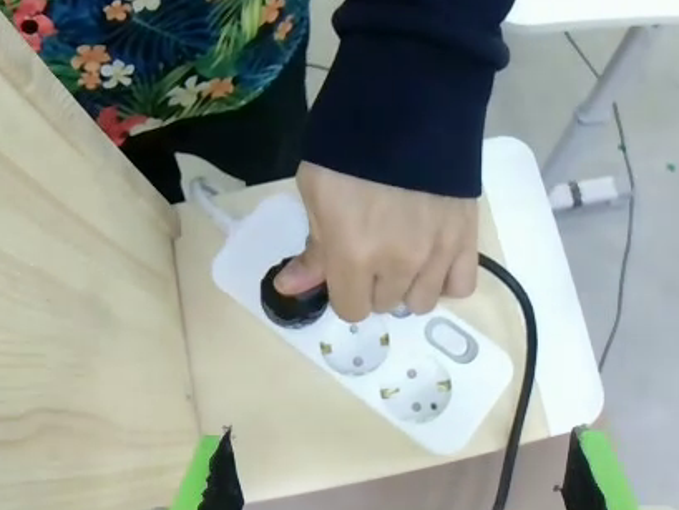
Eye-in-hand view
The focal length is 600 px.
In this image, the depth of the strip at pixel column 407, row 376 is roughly 0.338 m.
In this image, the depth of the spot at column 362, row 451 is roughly 0.343 m.
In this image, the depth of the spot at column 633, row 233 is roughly 1.332 m.
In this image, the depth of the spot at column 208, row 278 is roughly 0.379 m.
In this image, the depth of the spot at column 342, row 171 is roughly 0.270 m.
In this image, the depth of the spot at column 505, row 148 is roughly 0.387 m.
